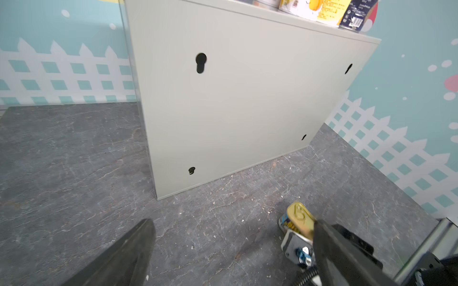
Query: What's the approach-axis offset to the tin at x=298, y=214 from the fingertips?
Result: It's 174 millimetres.
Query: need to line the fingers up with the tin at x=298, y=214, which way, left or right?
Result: For the tin at x=298, y=214, it's right.
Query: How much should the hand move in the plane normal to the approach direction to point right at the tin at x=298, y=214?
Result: You'd move 145 millimetres to the right and 202 millimetres down.
